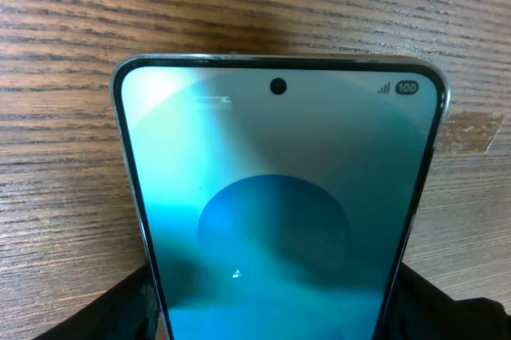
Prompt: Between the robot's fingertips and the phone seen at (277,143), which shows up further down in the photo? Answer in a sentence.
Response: The robot's fingertips are further down in the photo.

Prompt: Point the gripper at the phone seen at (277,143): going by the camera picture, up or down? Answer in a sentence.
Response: Per the wrist feed, pointing the jaws at the phone needs a move up.

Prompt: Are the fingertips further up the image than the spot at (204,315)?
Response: Yes.

